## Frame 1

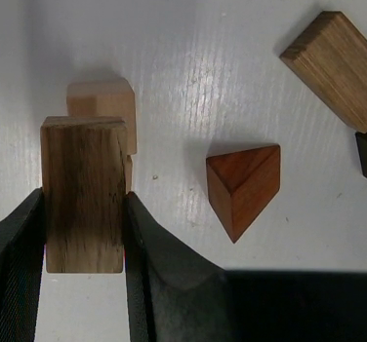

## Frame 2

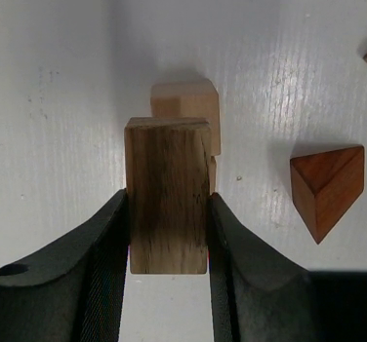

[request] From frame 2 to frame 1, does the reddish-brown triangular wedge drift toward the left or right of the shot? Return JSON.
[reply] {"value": "left"}
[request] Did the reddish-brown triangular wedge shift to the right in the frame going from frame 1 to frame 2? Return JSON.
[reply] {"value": "yes"}
